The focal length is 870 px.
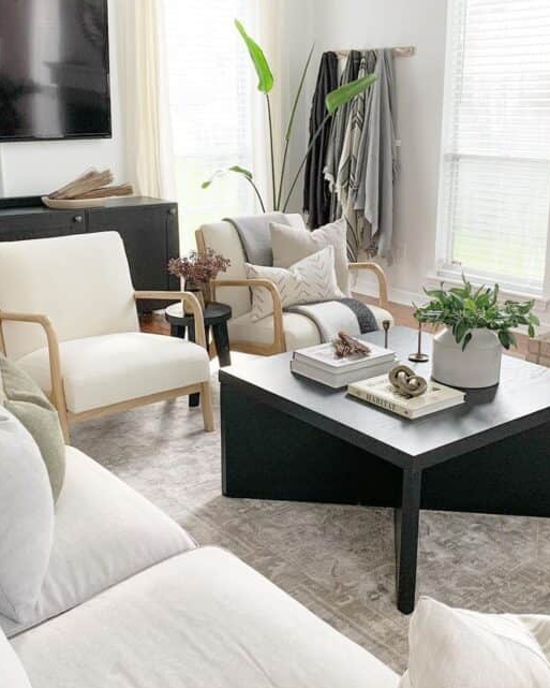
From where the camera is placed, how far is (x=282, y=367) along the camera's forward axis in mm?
2993

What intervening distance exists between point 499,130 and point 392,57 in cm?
89

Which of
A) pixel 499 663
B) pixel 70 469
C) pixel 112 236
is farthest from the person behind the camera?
pixel 112 236

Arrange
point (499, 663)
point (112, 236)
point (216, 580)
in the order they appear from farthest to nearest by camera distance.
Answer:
1. point (112, 236)
2. point (216, 580)
3. point (499, 663)

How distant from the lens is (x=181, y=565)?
1807 millimetres

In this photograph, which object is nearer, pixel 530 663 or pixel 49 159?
pixel 530 663

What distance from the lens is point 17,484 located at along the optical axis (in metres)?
1.55

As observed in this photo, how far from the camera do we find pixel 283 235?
164 inches

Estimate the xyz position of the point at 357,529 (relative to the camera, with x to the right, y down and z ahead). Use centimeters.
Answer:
(27, 60, 282)

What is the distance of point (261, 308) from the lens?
12.8 feet

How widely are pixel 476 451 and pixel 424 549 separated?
1.22 ft

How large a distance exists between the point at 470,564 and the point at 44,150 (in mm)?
3776

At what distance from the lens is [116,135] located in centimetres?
551

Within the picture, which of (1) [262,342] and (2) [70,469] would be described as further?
(1) [262,342]

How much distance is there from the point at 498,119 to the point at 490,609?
11.9 ft

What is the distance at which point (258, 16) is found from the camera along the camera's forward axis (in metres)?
5.86

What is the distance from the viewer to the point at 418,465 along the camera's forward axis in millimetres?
2292

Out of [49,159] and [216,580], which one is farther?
[49,159]

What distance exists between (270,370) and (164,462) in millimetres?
651

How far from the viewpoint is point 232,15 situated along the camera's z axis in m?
5.85

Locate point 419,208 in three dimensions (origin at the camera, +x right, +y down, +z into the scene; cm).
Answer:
(95, -89, 572)

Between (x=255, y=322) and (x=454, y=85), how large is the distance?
2446mm

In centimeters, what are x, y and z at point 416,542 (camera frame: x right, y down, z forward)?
(38, 53, 234)
